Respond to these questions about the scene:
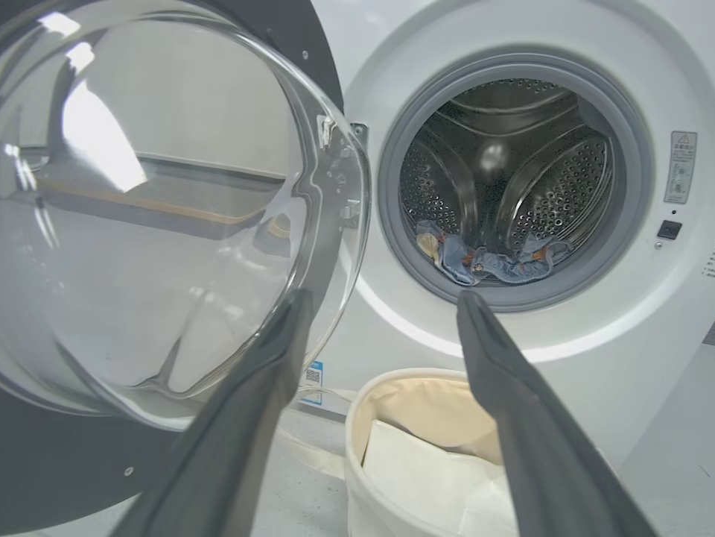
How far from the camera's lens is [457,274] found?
1.892ft

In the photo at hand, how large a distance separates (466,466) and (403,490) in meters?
0.120

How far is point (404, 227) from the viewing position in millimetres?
534

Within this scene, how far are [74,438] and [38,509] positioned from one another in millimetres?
50

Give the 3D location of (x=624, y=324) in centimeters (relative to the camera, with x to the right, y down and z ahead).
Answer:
(36.5, 7.8, 46.5)

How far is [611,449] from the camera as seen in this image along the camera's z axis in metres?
0.552

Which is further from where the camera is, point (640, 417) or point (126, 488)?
point (640, 417)

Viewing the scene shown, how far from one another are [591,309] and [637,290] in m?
0.062

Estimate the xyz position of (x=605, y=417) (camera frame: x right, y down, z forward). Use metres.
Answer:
(0.384, 0.232, 0.530)

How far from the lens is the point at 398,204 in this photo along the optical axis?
20.15 inches

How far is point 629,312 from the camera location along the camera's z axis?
1.525ft

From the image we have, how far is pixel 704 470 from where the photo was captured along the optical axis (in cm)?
63.8

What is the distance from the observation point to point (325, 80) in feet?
1.332

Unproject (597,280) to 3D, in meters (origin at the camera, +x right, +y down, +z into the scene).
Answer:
(0.327, 0.017, 0.468)

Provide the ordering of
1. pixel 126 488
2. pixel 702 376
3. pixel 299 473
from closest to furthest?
1. pixel 126 488
2. pixel 299 473
3. pixel 702 376

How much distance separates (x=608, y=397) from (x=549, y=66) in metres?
0.471

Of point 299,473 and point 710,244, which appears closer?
point 710,244

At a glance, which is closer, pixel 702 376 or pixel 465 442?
pixel 465 442

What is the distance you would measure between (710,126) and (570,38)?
181 millimetres

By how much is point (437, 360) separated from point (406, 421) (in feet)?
0.357

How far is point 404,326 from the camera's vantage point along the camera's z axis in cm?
58.6

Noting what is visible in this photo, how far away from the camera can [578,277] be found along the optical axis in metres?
0.473

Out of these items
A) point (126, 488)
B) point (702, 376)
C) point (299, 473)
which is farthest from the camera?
point (702, 376)
